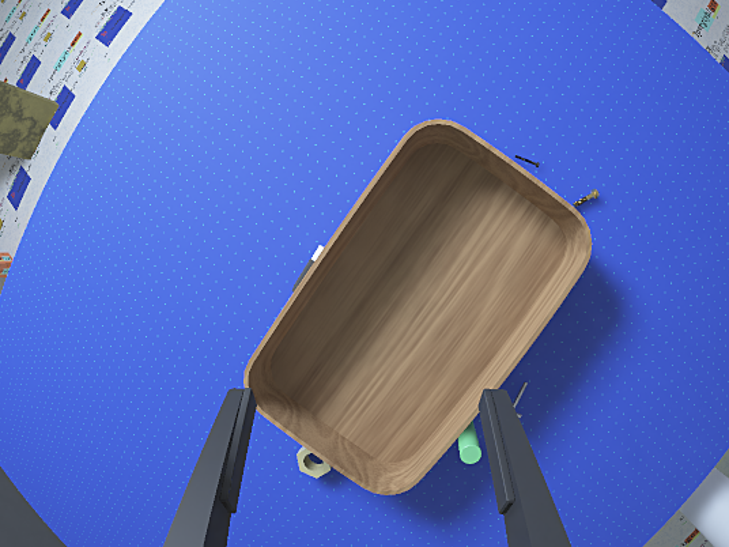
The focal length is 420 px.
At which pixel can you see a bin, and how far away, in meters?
[418,306], 0.380 meters

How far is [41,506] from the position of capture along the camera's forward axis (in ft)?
1.566

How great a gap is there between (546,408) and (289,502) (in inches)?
11.32

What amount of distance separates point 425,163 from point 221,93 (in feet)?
0.755

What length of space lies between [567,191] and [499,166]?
0.272 ft

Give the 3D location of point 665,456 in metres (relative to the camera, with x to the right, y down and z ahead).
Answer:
(0.328, 0.197, 0.347)

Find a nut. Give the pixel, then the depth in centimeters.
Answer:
(310, 466), 39.3 centimeters

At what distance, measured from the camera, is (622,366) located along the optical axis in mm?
355

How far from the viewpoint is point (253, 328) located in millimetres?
407

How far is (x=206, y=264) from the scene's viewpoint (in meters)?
0.413

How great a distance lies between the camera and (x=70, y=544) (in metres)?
0.472

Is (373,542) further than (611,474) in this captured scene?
Yes

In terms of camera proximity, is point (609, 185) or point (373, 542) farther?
point (373, 542)

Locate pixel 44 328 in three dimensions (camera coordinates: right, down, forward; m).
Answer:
(-0.434, 0.070, 0.454)

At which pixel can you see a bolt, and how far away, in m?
(586, 197), 0.350 m

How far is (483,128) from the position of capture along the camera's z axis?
1.212ft

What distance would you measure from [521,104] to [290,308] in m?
0.285

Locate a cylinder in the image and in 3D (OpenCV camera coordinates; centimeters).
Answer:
[469, 445], at (8.2, 13.4, 30.4)

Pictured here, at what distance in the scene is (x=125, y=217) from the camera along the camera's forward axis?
427 mm

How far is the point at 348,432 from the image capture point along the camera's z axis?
1.288 ft
